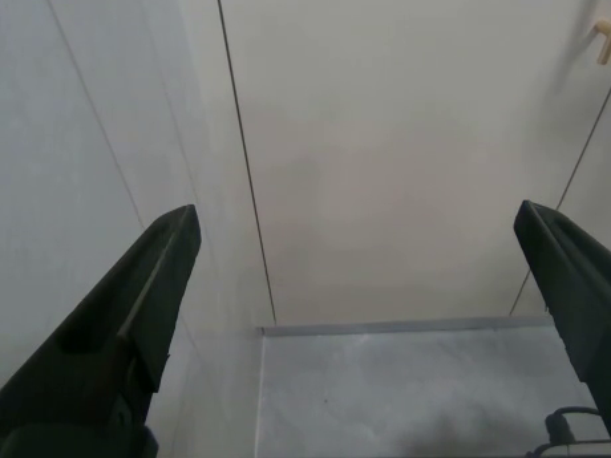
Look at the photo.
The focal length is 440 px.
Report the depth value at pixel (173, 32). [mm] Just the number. 371
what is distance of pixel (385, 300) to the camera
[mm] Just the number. 676
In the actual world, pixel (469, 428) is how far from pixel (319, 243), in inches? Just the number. 15.5
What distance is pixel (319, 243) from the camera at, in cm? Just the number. 59.6
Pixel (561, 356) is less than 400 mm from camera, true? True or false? false
